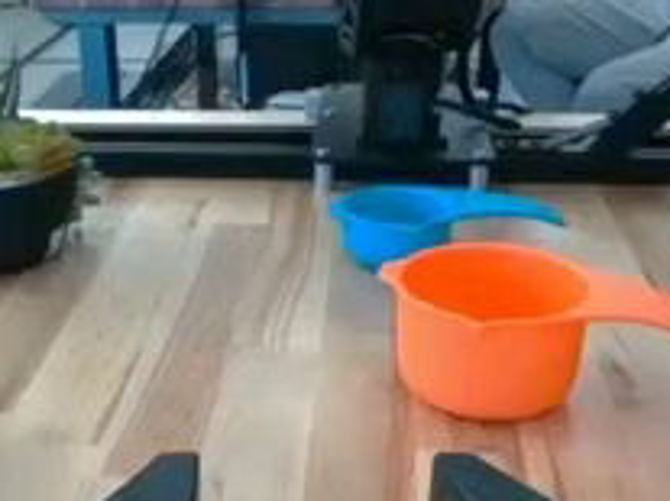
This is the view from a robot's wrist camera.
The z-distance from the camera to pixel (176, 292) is 0.581 meters.
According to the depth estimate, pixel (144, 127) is 0.819 meters from the camera.
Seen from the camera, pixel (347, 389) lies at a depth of 0.482 meters.
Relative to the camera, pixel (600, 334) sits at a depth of 0.533 meters.
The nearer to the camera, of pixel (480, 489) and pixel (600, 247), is pixel (480, 489).
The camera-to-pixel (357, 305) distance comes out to 0.564 meters.
